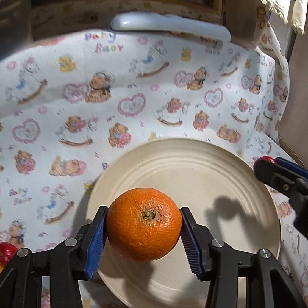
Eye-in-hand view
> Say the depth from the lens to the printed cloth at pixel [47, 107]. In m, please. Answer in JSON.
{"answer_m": 0.147}
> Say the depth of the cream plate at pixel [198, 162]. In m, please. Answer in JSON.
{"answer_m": 0.204}
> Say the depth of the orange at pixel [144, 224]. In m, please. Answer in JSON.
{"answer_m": 0.086}
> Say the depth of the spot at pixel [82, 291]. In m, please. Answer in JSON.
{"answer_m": 0.098}
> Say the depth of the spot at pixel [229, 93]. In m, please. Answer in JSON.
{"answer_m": 0.242}
